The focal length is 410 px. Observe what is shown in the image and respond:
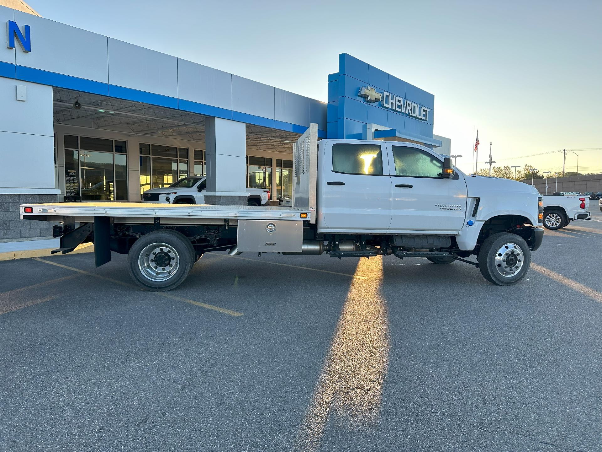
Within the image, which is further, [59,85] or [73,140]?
[73,140]

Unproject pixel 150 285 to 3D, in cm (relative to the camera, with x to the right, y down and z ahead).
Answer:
(-235, 93, 640)

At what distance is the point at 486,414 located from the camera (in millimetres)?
3004

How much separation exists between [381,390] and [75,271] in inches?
265

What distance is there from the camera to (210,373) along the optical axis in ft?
11.9

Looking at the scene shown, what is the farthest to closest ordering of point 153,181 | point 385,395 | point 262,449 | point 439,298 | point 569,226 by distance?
point 153,181, point 569,226, point 439,298, point 385,395, point 262,449

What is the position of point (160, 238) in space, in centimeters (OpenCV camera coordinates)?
(-222, 20, 643)

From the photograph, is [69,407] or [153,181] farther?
[153,181]

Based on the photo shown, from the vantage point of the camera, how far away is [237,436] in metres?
2.70

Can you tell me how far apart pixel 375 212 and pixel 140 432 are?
4.99 meters

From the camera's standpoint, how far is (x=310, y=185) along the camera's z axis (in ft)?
21.9

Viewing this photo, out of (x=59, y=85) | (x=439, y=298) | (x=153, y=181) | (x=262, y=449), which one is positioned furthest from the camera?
(x=153, y=181)

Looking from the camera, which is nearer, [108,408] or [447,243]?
[108,408]

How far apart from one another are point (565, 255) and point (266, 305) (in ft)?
29.0

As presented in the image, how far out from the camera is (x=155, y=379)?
3500 mm

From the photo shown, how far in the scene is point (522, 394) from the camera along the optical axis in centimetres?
332

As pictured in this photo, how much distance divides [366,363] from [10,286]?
5.95 meters

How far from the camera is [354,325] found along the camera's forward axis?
5.00 metres

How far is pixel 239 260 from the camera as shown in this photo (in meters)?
9.40

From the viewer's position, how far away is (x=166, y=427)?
2.79 metres

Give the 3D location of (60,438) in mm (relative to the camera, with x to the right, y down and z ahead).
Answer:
(-1550, 1372, 2637)

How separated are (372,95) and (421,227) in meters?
15.8

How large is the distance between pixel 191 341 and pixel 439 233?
4.61m
